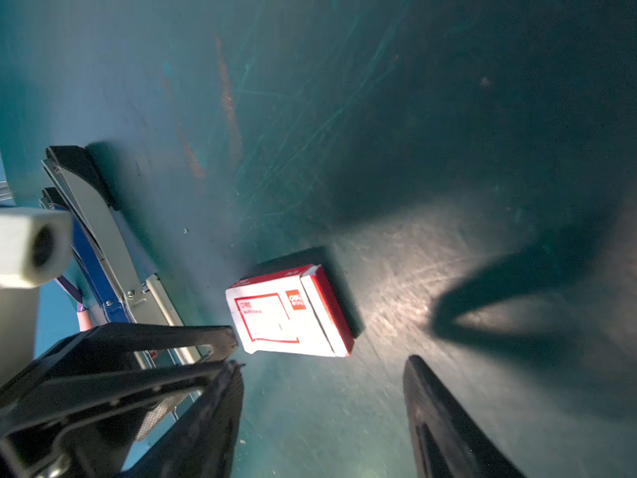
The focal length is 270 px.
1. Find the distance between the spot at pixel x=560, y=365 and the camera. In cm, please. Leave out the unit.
8.0
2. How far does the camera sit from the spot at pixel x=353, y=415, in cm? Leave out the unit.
14.9
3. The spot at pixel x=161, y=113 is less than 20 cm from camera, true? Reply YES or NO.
YES
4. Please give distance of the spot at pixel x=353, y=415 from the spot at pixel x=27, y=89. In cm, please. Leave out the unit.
44.7
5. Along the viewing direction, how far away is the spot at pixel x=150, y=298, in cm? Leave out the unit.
24.9
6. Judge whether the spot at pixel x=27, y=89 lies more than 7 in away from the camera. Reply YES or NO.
YES
